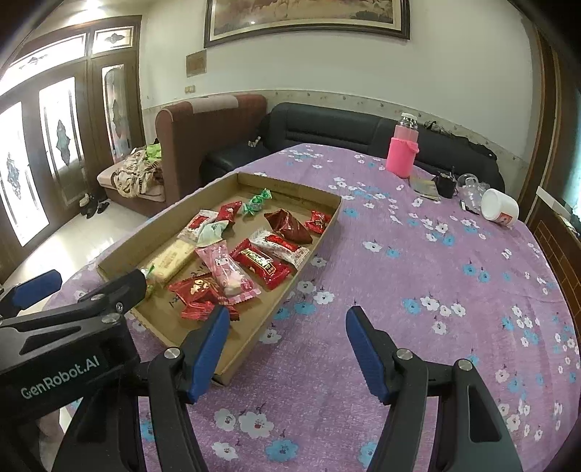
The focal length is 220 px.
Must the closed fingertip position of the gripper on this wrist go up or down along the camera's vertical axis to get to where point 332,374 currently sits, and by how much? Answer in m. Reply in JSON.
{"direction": "down", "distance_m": 0.070}

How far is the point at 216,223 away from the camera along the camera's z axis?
0.922 ft

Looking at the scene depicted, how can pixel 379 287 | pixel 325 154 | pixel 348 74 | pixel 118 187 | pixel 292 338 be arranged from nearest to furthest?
pixel 292 338 < pixel 379 287 < pixel 325 154 < pixel 348 74 < pixel 118 187

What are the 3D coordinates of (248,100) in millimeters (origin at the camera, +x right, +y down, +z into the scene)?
(-304, -1172, 1439)

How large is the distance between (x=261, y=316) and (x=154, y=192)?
5.202 feet

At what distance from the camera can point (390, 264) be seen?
0.283 m

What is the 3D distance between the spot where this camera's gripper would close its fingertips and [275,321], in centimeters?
9.2

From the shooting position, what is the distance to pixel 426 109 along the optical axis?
1.151 metres

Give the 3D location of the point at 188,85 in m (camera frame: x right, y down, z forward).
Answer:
(-1.105, -1.856, 1.811)

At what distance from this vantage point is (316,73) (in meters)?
1.351

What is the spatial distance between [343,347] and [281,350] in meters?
0.058

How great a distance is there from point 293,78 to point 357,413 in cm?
203.4

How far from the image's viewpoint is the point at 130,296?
0.094 meters

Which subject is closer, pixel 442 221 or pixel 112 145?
pixel 442 221

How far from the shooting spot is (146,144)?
252.1cm

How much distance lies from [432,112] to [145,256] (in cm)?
184.7

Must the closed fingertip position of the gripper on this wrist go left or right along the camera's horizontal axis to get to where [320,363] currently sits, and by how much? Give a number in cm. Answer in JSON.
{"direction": "right", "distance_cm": 2.8}

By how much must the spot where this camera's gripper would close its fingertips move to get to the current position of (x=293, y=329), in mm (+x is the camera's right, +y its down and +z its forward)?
(5, 39, 78)

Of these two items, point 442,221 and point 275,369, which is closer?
point 275,369

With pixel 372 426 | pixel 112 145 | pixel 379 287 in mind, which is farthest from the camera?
pixel 112 145

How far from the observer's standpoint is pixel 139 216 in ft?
5.824

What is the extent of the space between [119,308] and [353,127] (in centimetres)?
160.7

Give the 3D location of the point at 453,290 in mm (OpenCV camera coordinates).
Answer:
(232, 55, 246)

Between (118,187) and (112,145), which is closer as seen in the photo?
(118,187)

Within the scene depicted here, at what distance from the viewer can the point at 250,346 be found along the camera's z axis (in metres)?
0.169

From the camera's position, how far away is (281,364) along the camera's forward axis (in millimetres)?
177

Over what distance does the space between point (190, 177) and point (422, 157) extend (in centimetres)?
154.2
